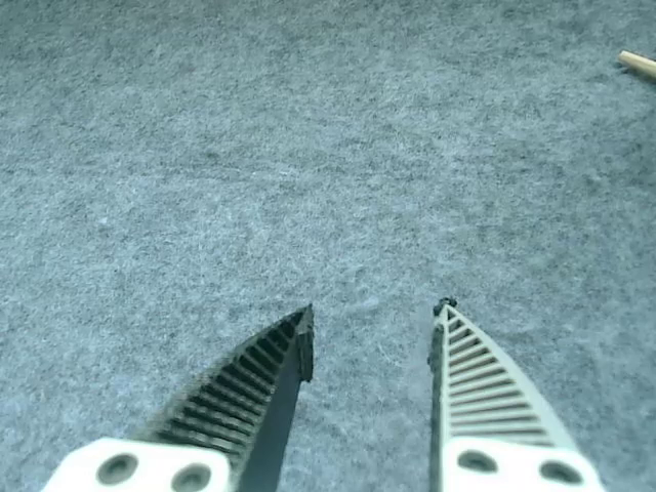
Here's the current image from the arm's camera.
What's the range from the camera to the surface at (x=322, y=283)? Use a full sentence.
The camera is separated from the surface at (x=322, y=283) by 18.0 cm.
For this image, determine the depth of the surface at (x=231, y=302). Use a full sentence.
In camera coordinates, the surface at (x=231, y=302) has a depth of 18.6 cm.
What is the Euclidean distance between the surface at (x=246, y=45) and the surface at (x=231, y=302)? Use a full sentence.
Measured in 3D, the distance from the surface at (x=246, y=45) to the surface at (x=231, y=302) is 14.4 cm.
What's the depth to the surface at (x=541, y=60)? Use a full sentence.
The distance between the lens and the surface at (x=541, y=60) is 20.2 cm.
Checking: how far is the surface at (x=424, y=147) from my camera right now? Use a full sentence.
The photo places the surface at (x=424, y=147) at a depth of 19.6 cm.
The surface at (x=203, y=212) — depth? Use a full sentence.
The surface at (x=203, y=212) lies at roughly 20.8 cm from the camera.
If you measured straight from the surface at (x=423, y=356) to the surface at (x=541, y=60) with a ruler, what would you get? Use a full sentence.
The surface at (x=423, y=356) and the surface at (x=541, y=60) sit about 13.9 cm from each other.
I want to know how far the surface at (x=246, y=45) is from the camera. Use a full sentence.
The estimated depth of the surface at (x=246, y=45) from the camera is 24.8 cm.
